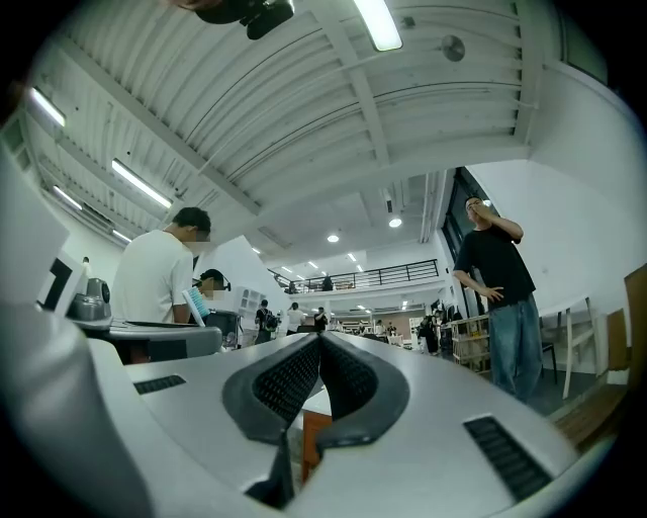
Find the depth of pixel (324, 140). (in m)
approx. 1.32 meters
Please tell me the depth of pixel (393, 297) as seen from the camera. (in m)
approx. 6.12 meters
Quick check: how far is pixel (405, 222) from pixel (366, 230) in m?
approx. 1.83 meters
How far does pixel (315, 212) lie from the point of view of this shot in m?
approx. 6.11 meters
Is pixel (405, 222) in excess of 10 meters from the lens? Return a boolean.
false
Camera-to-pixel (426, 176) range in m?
approx. 3.61 meters
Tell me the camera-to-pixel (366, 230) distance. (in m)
approx. 7.02 meters
